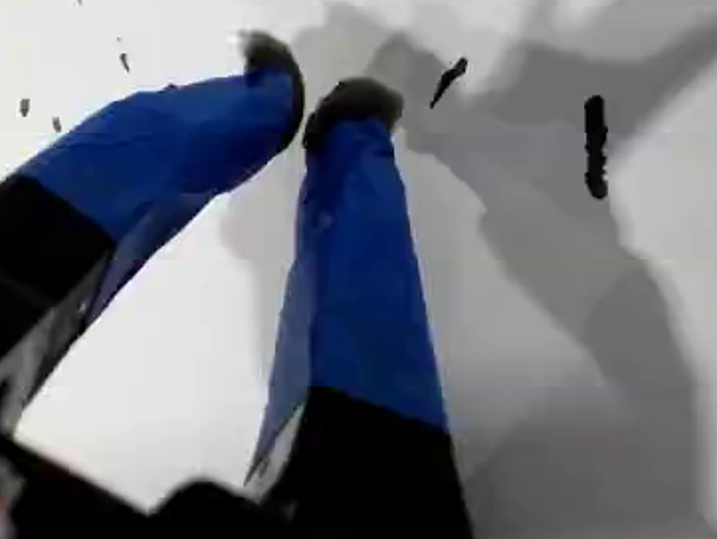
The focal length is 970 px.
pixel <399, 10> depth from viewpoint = 16 cm
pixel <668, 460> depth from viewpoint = 17 cm
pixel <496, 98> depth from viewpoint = 16 cm
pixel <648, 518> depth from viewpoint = 17 cm
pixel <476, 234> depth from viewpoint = 17 cm
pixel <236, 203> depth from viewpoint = 19 cm
